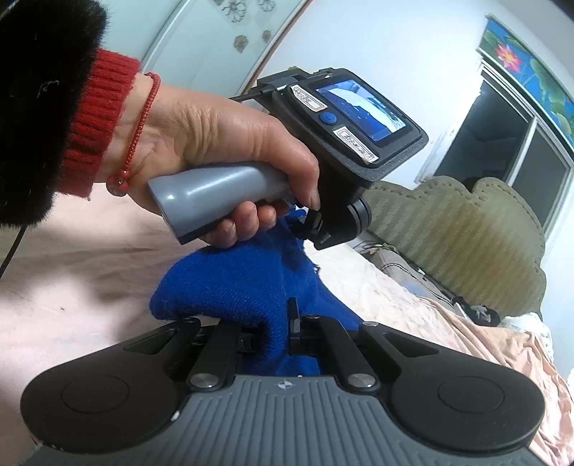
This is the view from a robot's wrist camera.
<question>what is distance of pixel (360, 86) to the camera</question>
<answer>approximately 19.3 centimetres</answer>
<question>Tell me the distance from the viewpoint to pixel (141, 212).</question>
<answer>approximately 28.7 centimetres</answer>
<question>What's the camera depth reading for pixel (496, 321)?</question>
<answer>approximately 88.9 centimetres</answer>
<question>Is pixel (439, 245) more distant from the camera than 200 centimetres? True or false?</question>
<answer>false</answer>
